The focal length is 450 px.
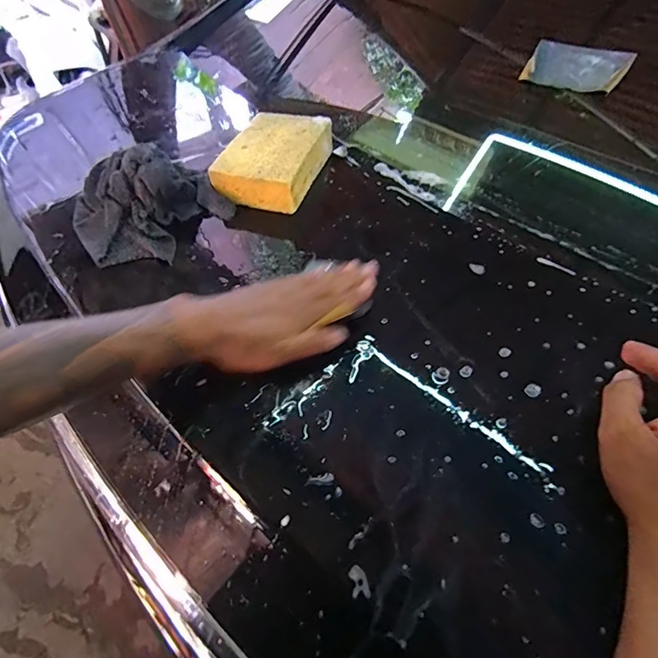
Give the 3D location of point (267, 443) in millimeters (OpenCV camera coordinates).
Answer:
(-51, 94, 372)

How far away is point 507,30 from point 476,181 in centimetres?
161.9

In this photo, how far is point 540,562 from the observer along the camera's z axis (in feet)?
1.005

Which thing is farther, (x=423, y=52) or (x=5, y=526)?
(x=423, y=52)

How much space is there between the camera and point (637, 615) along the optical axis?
26.2cm

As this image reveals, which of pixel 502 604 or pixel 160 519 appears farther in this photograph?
pixel 160 519

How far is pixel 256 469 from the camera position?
363 millimetres

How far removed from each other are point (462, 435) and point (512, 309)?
14.8cm

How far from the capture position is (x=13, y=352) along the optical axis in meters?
0.312

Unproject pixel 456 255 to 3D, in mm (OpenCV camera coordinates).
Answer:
(137, -79, 484)

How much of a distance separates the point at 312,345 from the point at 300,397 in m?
0.046

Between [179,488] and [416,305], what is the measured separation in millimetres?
274

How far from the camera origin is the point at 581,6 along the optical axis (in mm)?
1643

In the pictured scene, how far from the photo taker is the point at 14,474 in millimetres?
1567

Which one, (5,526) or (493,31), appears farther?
(493,31)

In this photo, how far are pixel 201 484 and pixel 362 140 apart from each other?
19.71 inches

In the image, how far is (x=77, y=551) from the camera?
55.13 inches

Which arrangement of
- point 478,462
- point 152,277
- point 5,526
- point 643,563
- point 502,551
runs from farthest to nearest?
1. point 5,526
2. point 152,277
3. point 478,462
4. point 502,551
5. point 643,563

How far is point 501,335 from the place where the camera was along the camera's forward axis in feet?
1.370

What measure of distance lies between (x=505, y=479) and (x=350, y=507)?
0.387ft

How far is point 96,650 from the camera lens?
4.084 ft

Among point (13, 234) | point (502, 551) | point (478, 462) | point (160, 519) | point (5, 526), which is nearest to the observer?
point (502, 551)

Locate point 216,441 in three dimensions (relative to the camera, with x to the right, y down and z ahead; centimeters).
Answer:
(-9.4, 9.4, 37.9)
